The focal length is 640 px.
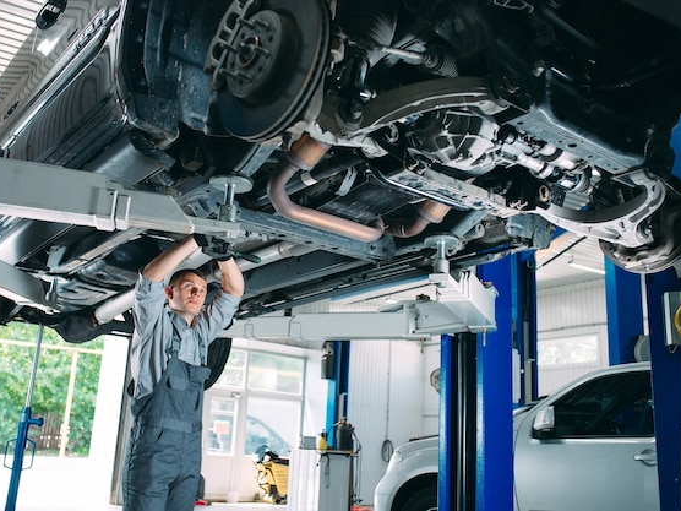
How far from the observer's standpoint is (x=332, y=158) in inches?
91.8

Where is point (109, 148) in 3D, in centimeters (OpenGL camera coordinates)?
(-77, 35, -213)

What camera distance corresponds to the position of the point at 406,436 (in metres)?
14.2

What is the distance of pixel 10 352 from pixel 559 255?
12565 mm

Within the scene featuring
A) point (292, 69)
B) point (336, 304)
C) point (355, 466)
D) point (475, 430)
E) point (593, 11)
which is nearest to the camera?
point (292, 69)

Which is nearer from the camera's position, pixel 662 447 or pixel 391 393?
pixel 662 447

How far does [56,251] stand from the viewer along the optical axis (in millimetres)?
3429

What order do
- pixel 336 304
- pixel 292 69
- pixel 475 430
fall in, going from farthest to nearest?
pixel 336 304, pixel 475 430, pixel 292 69

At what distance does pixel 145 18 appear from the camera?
1.93 m

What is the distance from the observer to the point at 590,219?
2409 millimetres

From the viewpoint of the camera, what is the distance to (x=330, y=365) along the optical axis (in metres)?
8.10

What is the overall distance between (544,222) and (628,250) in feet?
1.28

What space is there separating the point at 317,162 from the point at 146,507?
150 cm

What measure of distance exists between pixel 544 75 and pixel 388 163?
605 mm

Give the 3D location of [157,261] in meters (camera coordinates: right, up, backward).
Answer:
(-0.75, -0.03, -2.63)

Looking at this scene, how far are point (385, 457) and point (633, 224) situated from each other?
11.9 metres

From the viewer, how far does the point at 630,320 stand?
5542 mm

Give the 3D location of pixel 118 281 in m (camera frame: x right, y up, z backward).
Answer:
(-1.31, -0.15, -3.76)

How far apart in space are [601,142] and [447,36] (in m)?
0.59

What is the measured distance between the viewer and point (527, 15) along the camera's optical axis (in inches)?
69.1

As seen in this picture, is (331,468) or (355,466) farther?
(355,466)

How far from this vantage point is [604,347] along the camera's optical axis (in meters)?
12.1

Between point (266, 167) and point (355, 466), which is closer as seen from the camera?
point (266, 167)
